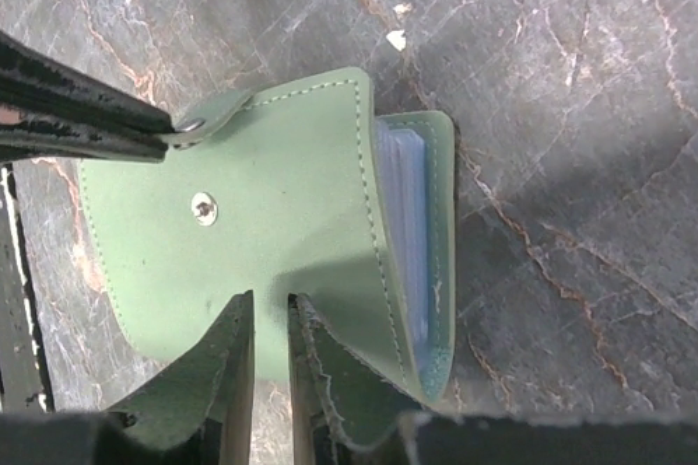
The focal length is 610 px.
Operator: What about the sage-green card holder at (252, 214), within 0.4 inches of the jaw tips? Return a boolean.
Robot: false
